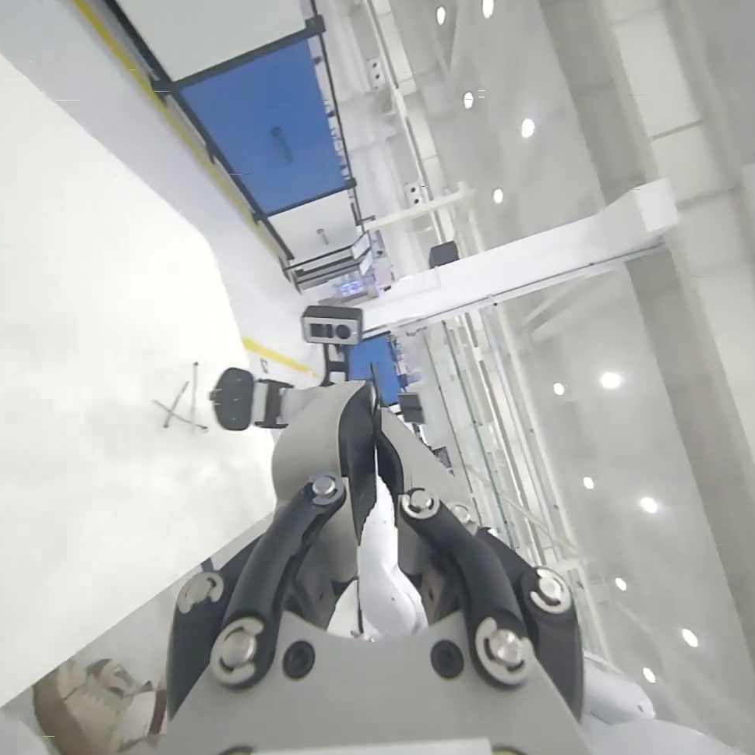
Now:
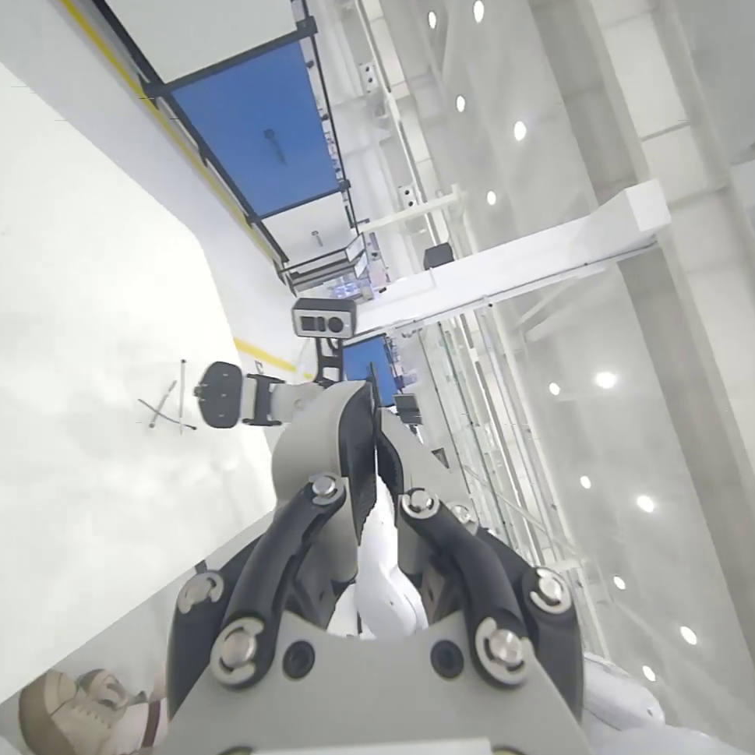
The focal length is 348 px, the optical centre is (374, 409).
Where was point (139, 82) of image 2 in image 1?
[148, 81]
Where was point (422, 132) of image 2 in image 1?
[429, 129]
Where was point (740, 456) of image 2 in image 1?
[745, 459]
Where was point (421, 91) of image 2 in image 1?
[428, 87]
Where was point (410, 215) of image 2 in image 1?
[416, 213]
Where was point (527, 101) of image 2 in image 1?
[536, 98]
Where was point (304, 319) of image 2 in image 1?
[313, 326]
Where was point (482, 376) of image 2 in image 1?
[486, 375]
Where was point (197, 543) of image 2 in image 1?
[205, 540]
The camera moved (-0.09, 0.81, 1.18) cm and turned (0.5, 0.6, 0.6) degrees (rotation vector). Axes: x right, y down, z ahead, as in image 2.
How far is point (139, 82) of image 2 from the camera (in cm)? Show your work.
Same point in image 1: (148, 81)
Lens distortion: small
With the camera's turn undone = (148, 81) rotated by (-0.5, -0.6, -0.6) degrees = (141, 87)
Shift in y = 87 − 82 = 5 px, too small to triangulate
Estimated depth ≈ 194.4 cm
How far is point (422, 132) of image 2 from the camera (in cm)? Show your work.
Same point in image 1: (429, 129)
Lens distortion: small
With the camera's turn undone = (429, 129) rotated by (-0.5, -0.6, -0.6) degrees = (422, 134)
Shift in y = 134 − 132 = 2 px, too small to triangulate
Estimated depth ≈ 467.6 cm
